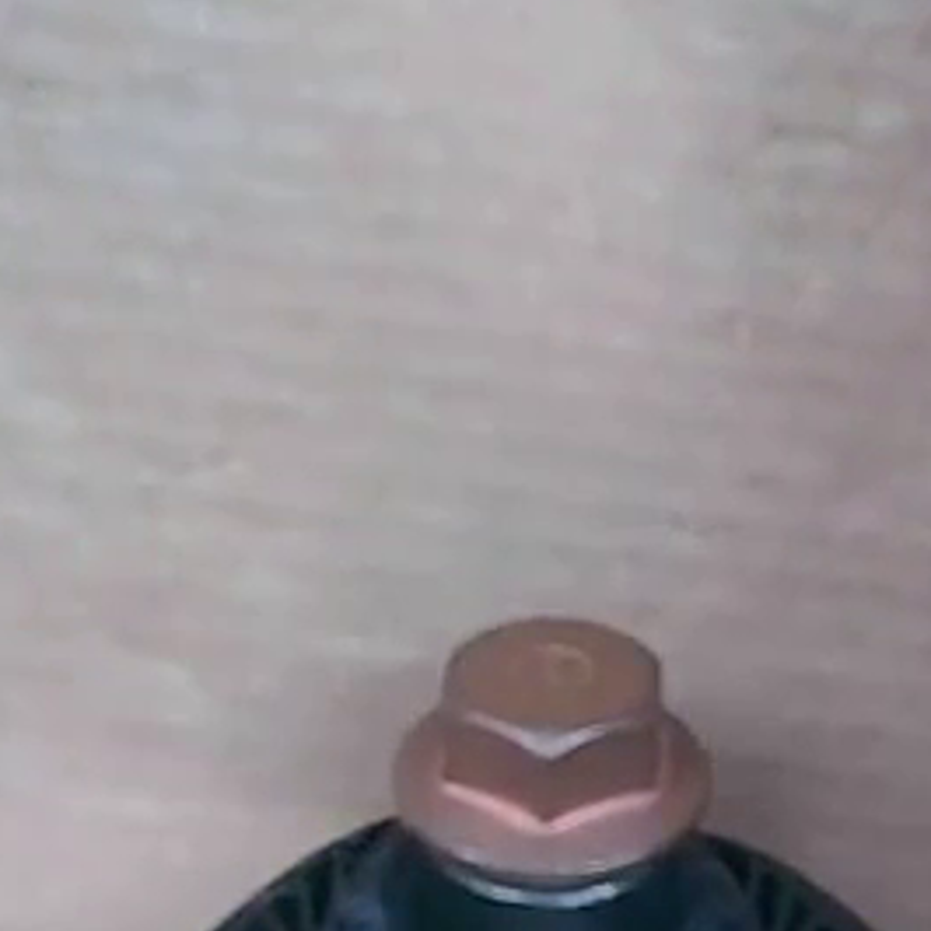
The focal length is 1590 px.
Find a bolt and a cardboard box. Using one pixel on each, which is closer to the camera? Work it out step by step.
Bolt: at (551, 775), depth ≈ 10.3 cm
Cardboard box: at (239, 222), depth ≈ 13.4 cm
Depths: 10.3 < 13.4
Closer to the camera: bolt
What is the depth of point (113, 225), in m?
0.14
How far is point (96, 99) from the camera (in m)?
0.13
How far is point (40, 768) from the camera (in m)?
0.14
